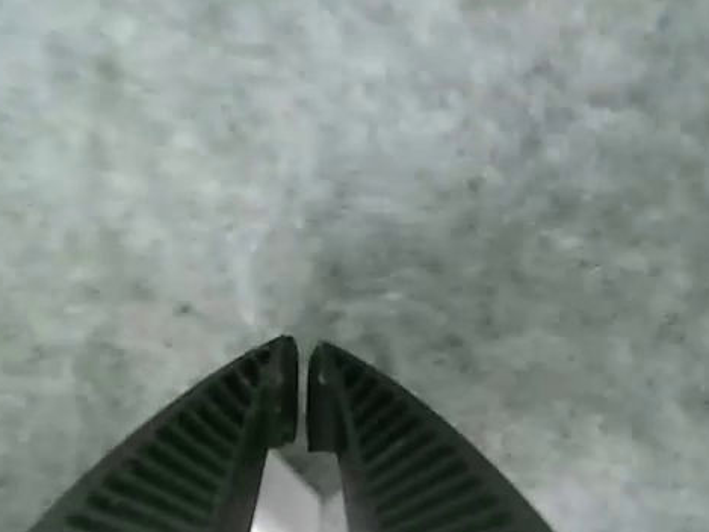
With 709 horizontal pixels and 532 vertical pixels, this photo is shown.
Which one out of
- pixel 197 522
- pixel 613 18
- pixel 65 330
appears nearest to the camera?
pixel 197 522

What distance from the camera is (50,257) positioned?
141 mm

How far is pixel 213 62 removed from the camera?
0.128 m

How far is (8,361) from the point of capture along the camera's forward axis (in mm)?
148

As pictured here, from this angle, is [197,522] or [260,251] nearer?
[197,522]

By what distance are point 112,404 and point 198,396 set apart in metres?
0.048

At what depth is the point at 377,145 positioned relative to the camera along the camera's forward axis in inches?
5.07

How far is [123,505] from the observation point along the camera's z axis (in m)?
0.090

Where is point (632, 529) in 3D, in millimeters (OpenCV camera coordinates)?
(59, 56, 146)

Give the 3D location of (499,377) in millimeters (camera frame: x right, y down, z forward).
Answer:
(29, 23, 139)

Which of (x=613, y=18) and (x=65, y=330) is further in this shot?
(x=65, y=330)

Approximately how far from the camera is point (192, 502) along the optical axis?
0.092m

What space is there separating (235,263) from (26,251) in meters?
0.044

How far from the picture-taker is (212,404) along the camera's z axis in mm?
109

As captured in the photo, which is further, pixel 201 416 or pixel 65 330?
pixel 65 330

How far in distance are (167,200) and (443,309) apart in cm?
5.9

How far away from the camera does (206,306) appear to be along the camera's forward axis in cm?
14.1

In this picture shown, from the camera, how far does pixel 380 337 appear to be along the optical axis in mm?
140

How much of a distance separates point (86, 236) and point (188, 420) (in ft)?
0.175

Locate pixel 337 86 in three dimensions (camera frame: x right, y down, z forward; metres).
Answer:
(-0.003, -0.033, 0.126)

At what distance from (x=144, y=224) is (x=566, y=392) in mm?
92

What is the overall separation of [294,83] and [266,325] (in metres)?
0.049

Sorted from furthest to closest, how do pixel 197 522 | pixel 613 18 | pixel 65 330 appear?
pixel 65 330 → pixel 613 18 → pixel 197 522
